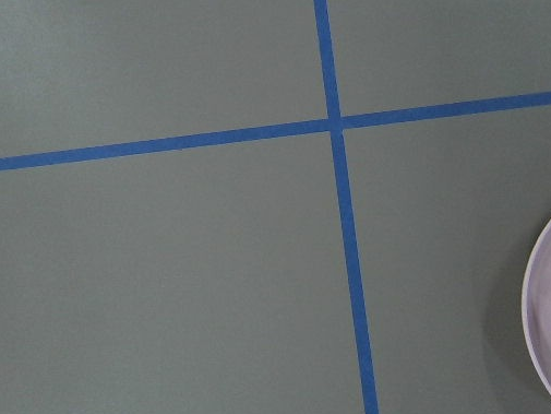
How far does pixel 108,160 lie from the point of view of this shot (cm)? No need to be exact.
39
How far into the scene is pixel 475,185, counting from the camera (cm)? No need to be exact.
38
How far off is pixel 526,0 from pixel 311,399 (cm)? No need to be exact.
35
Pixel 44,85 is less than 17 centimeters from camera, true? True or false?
false
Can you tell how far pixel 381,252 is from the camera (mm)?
382
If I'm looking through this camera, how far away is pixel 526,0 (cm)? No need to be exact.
39
